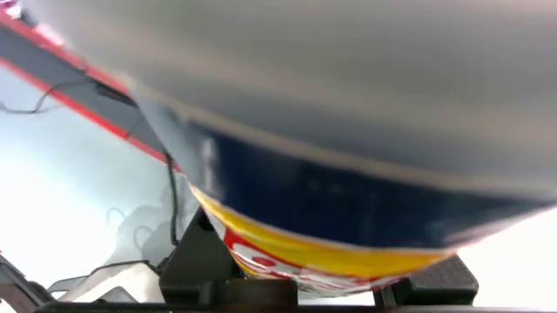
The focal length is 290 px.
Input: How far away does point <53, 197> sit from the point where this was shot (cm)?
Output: Depth: 119.7 cm.
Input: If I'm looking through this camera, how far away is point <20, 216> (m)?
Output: 1.172 m, roughly.
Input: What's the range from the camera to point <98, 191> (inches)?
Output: Point <98, 191> sits about 47.5 in away.
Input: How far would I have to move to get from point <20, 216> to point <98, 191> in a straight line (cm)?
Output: That's roughly 31.7 cm.
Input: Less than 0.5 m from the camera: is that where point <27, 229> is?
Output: nope
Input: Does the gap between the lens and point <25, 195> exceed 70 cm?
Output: yep
